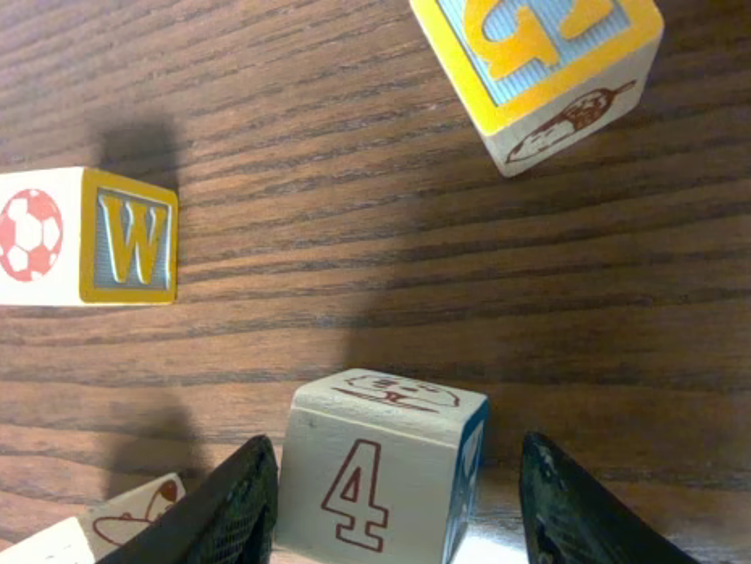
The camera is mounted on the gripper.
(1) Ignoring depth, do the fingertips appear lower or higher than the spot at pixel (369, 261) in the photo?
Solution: lower
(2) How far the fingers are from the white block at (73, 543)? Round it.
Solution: 7 centimeters
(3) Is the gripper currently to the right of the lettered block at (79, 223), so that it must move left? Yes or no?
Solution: yes
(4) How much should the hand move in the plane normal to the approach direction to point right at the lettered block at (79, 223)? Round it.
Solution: 6 centimeters left, 4 centimeters up
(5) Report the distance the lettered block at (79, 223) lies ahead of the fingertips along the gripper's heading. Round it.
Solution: 3 centimeters
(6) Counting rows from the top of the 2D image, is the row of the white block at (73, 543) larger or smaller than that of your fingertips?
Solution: larger
